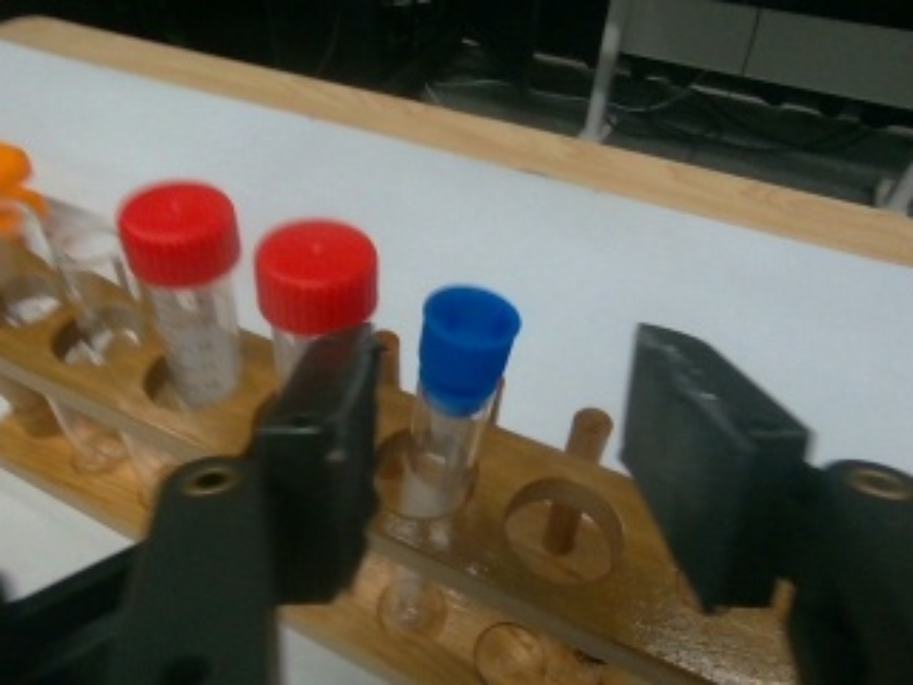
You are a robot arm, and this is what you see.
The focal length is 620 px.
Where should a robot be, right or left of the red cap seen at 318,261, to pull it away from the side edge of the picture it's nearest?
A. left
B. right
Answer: B
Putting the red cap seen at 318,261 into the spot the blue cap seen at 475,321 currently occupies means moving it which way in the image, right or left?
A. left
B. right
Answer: B
